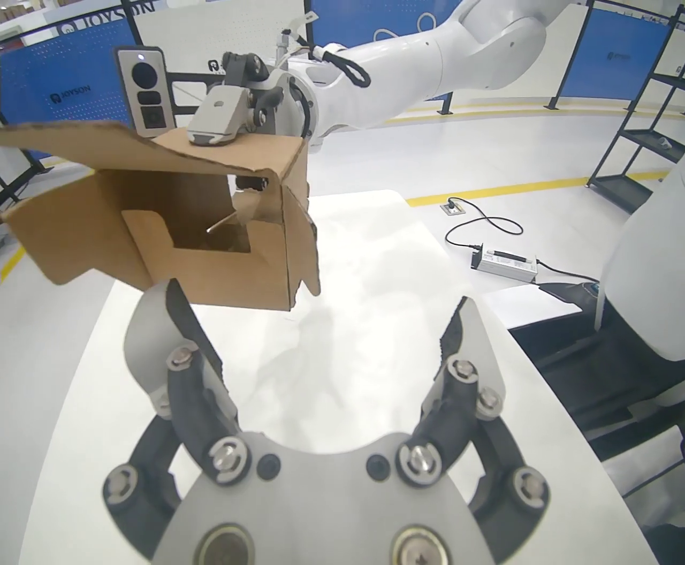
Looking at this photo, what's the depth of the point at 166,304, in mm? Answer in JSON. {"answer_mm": 88}
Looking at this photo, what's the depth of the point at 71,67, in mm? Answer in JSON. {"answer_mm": 1900}
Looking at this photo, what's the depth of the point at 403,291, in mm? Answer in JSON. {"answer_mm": 409}
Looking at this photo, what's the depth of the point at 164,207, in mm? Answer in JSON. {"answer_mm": 135}
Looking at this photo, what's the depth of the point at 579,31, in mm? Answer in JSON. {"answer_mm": 2211}
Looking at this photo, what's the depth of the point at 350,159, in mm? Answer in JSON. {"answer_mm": 2156}
